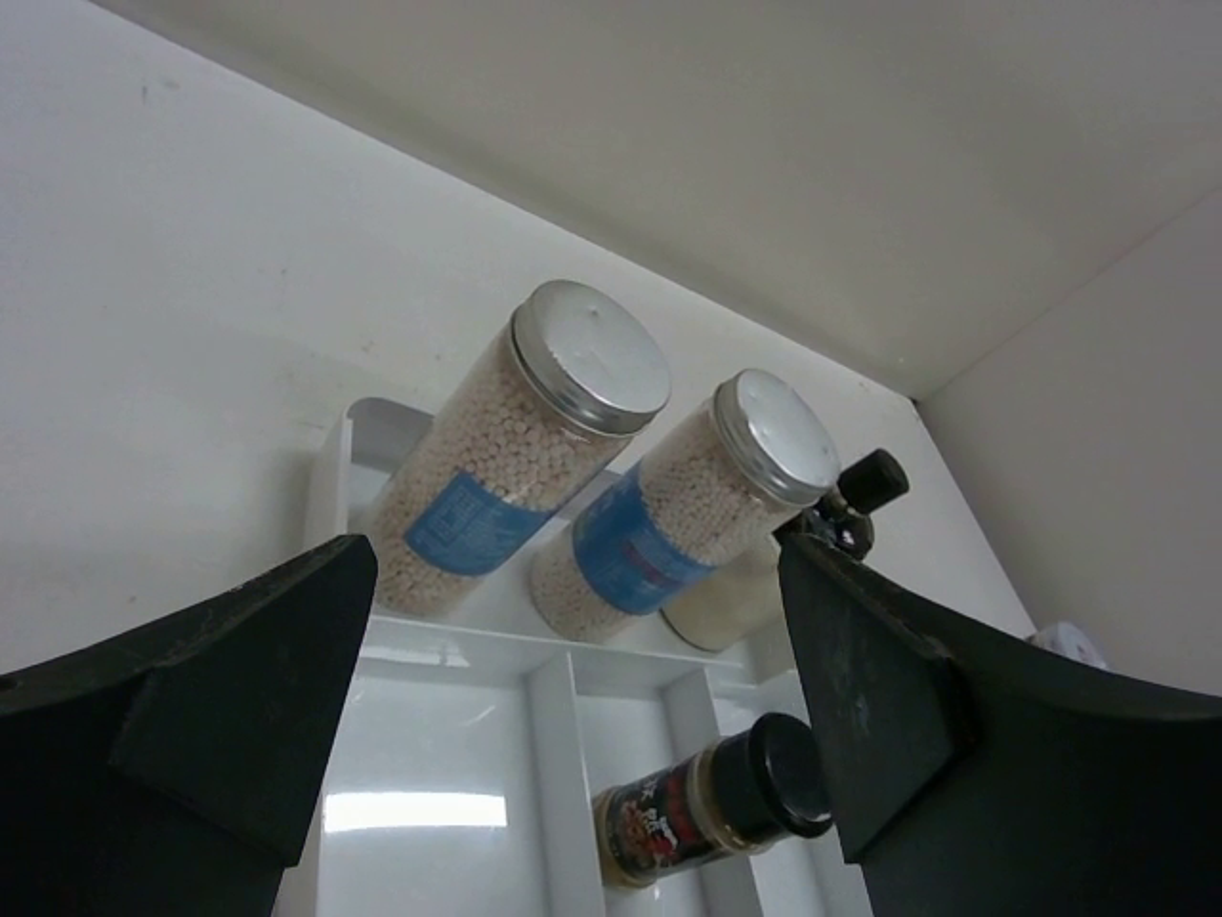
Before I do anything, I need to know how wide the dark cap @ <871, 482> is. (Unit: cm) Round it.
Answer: About 3 centimeters
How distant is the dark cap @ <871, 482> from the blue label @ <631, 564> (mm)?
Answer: About 120 millimeters
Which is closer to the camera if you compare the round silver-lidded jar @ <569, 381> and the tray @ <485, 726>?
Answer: The round silver-lidded jar
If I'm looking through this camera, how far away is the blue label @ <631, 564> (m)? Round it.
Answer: About 0.32 meters
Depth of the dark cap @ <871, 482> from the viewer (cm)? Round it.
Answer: About 34 centimeters
